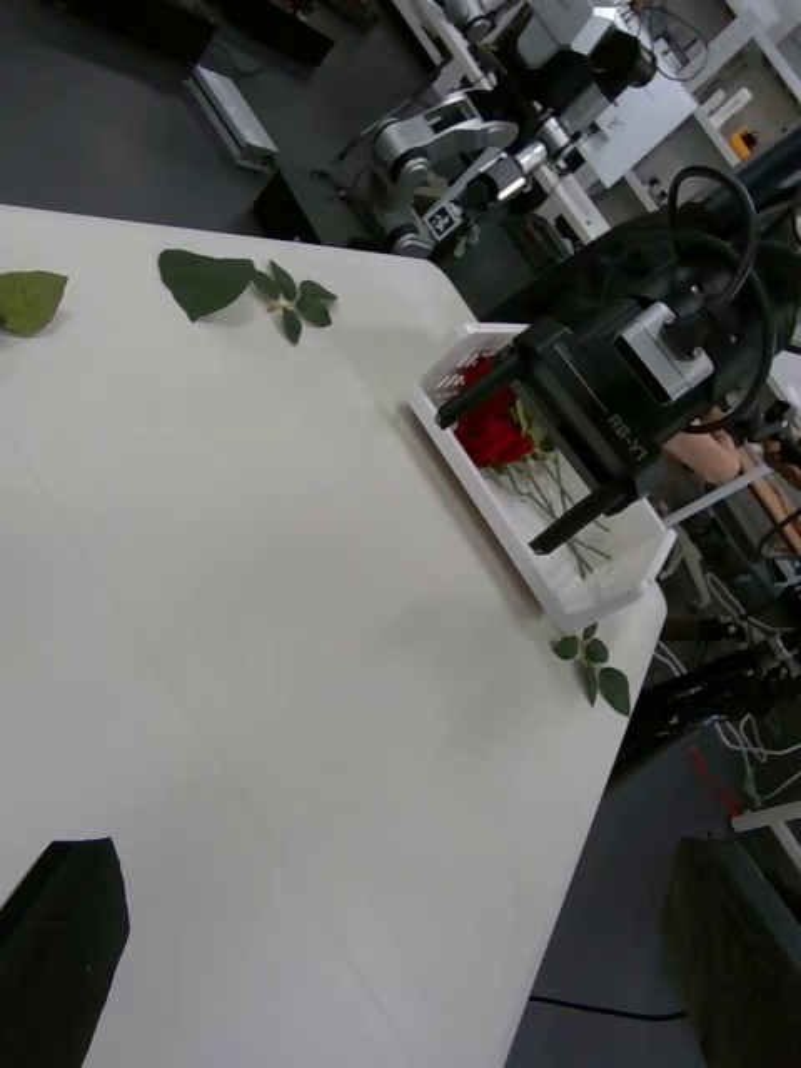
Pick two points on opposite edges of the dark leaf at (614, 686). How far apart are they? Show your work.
Physical span ≈ 5.0 cm
Endpoints: (614, 668), (614, 710)
Apparent span = 710 − 668 = 42 px
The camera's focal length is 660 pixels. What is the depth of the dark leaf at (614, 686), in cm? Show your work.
Depth = focal length × physical span ÷ apparent span = 660 × 5.0 ÷ 42 = 78.6 cm
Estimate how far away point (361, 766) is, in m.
0.475
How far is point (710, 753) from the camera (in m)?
2.871
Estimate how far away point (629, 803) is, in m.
2.225
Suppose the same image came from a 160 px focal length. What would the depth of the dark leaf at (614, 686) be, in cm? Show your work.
Depth = focal length × physical span ÷ apparent span = 160 × 5.0 ÷ 42 = 19.0 cm
